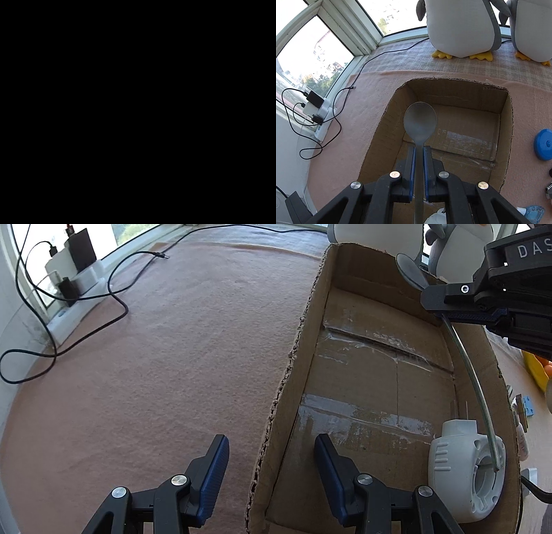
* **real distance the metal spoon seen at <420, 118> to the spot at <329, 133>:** 365 mm
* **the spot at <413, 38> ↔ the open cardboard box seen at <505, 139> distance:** 429 mm
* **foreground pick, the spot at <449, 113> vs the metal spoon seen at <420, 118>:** the metal spoon seen at <420, 118>
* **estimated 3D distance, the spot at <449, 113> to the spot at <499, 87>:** 98 mm
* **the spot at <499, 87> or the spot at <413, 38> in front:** the spot at <499, 87>
